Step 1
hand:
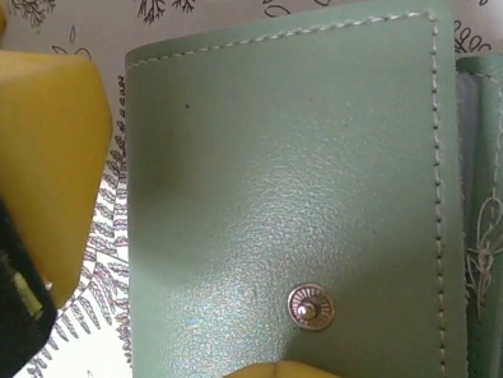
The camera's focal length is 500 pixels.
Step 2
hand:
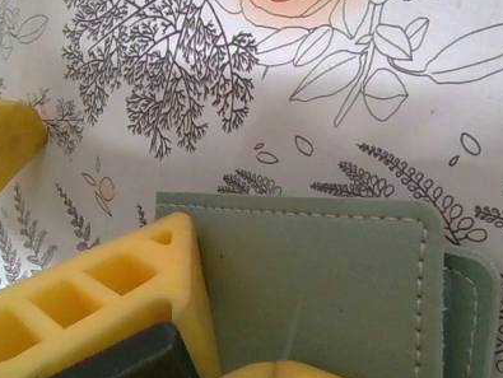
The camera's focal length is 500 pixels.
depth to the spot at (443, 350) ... 8.7 cm
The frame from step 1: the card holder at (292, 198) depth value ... 8.7 cm
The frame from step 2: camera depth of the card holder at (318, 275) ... 9.3 cm
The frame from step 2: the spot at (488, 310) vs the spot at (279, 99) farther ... the spot at (279, 99)
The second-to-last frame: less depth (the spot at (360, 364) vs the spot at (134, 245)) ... the spot at (360, 364)
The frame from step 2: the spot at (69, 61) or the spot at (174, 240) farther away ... the spot at (69, 61)
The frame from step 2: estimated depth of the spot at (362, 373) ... 8.8 cm
